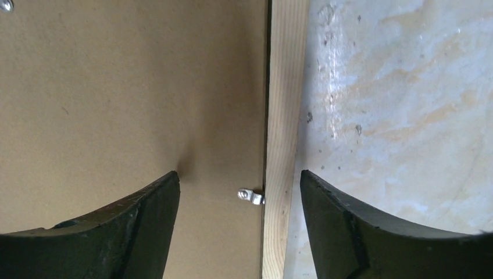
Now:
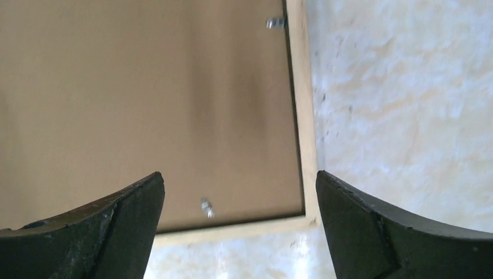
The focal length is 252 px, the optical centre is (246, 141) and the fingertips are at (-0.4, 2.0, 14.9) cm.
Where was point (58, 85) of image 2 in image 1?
out of view
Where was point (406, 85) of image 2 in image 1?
[462, 79]
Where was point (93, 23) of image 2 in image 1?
out of view
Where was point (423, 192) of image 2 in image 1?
[486, 228]
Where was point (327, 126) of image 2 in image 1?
[320, 158]
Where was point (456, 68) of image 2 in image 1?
out of view
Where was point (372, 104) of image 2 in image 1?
[397, 117]
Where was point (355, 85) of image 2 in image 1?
[364, 90]
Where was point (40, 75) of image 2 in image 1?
out of view
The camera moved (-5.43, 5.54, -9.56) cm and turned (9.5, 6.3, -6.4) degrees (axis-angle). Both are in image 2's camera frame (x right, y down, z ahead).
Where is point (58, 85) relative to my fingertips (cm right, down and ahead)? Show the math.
Match in image 1: out of view, so can't triangulate
Depth ≈ 23.0 cm
Right of the camera ≈ -17.4 cm
Down from the camera ≈ -5.1 cm
From the fingertips = (right, down, depth) − fingertips = (-17.4, -5.1, 23.0) − (-0.4, 2.0, 14.9) = (-17.0, -7.1, 8.1) cm
Would closing now pinch that exact spot? no
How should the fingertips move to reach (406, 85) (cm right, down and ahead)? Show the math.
Match in image 1: (462, 79)
Lens distortion: small
Without the rotation = (462, 79) rotated by (-9.5, -6.3, 6.4) degrees = (417, 146)
Disparity in y = 146 − 85 = 61 px
Pixels from centre = 146 − 141 = 5 px
Depth = (focal length × move down − pixels from centre × move ahead) ÷ disparity = (252 × 5.54 − 5 × (-9.56)) ÷ 61 = (1396.08 − (-47.8)) ÷ 61 = 1443.88 ÷ 61 = 23.7 cm
Right of the camera = (x − centre x) × depth ÷ focal length = (406 − 246) × 23.7 ÷ 252 = 15.0 cm
Down from the camera = (y − centre y) × depth ÷ focal length = (85 − 141) × 23.7 ÷ 252 = -5.3 cm
From the fingertips = (right, down, depth) − fingertips = (15.0, -5.3, 23.7) − (-0.4, 2.0, 14.9) = (15.4, -7.3, 8.8) cm
Would closing now pinch that exact spot? no
